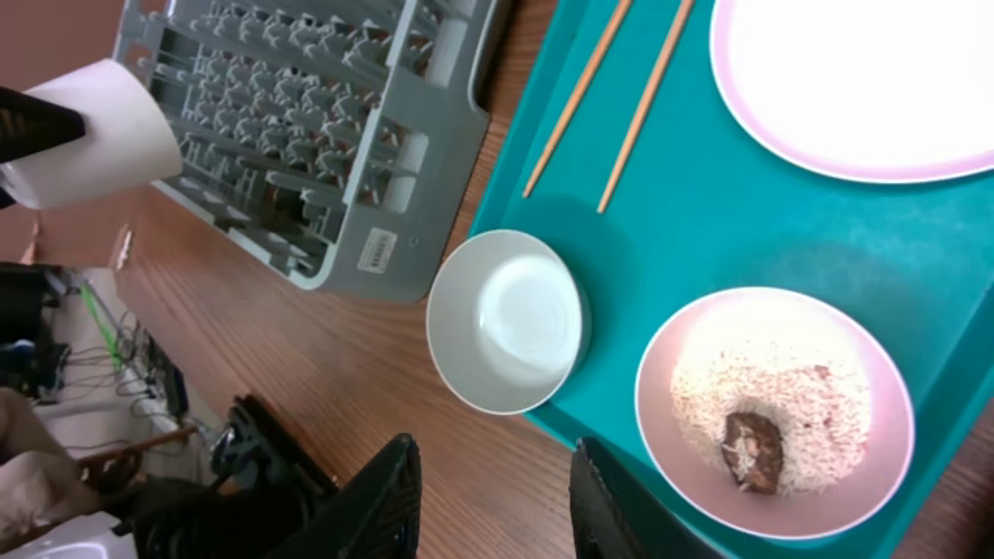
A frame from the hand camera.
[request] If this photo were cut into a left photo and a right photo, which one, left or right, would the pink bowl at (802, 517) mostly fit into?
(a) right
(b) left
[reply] (a) right
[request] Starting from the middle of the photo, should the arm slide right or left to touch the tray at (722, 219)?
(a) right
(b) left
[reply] (a) right
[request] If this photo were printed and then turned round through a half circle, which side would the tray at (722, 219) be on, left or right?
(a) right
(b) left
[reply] (b) left
